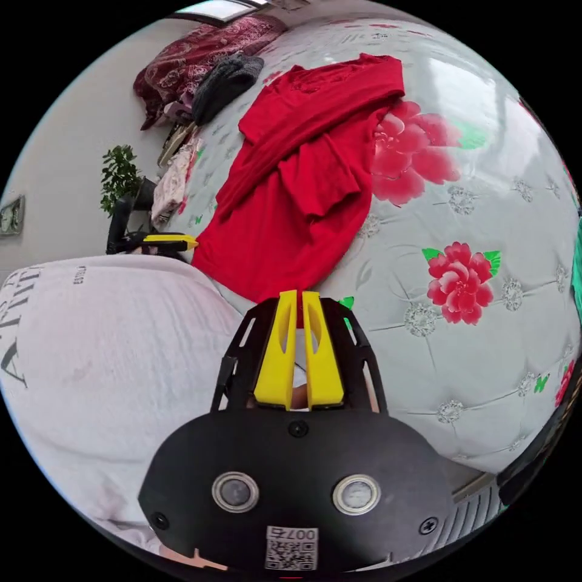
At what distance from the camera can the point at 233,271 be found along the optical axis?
27.7 centimetres

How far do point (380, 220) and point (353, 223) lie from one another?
29 mm

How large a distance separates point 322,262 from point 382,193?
10.3 cm

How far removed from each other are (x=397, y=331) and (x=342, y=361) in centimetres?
11.2

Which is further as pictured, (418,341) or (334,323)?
(418,341)

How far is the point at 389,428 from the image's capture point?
4.1 cm

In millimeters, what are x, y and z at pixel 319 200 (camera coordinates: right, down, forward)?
(31, -113, 177)

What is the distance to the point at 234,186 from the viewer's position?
26.9 centimetres

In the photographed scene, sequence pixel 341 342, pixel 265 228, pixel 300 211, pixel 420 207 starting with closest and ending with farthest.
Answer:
pixel 341 342 < pixel 420 207 < pixel 300 211 < pixel 265 228

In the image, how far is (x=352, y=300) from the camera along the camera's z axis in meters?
0.175

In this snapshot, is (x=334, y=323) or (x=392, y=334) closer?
(x=334, y=323)

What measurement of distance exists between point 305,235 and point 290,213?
42 mm

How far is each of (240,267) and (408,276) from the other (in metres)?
0.236

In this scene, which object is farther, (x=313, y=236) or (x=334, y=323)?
(x=313, y=236)

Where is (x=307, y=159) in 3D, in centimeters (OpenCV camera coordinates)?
(1.9, -18.5, 18.3)

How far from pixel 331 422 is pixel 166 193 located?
31.53 inches

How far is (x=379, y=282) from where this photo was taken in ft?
0.519

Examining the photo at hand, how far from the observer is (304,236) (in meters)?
0.197

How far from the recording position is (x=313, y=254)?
0.182m

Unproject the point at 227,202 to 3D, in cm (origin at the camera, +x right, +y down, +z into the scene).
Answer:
(-12.7, -18.4, 28.5)

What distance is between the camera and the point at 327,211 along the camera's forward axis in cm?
17.6

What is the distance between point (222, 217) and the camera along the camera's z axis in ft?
0.974

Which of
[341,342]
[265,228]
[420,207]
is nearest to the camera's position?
[341,342]
